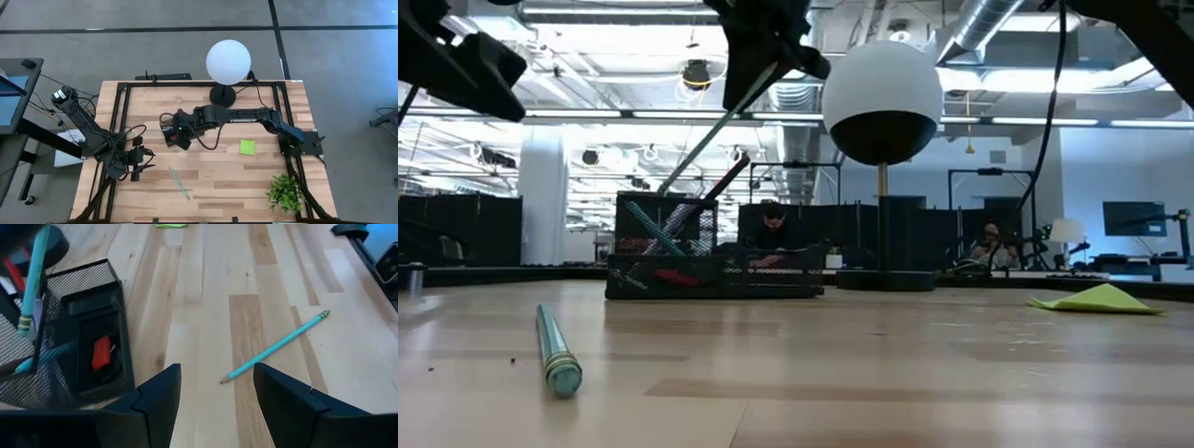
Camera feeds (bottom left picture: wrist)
**By how much should the gripper move forward to bring its tips level with the red block at [101, 351], in meters? Return JSON.**
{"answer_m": 0.139}

**Give me the side offset to the red block at [101, 351], measured from the fingertips. Give it in meters. Return JSON. Count right as positive.**
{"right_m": -0.137}

